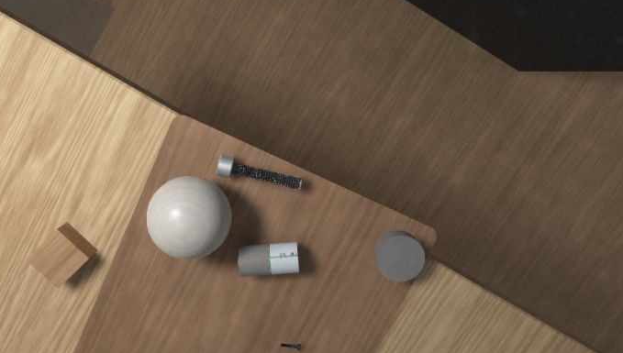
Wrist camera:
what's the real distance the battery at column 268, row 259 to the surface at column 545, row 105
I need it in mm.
roughly 870mm
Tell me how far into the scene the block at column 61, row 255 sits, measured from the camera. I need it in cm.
roughly 43cm
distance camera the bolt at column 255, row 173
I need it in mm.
roughly 423mm
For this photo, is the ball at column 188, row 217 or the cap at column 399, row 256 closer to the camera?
the ball
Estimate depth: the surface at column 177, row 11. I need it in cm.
roughly 101cm
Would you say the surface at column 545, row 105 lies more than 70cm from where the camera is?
yes
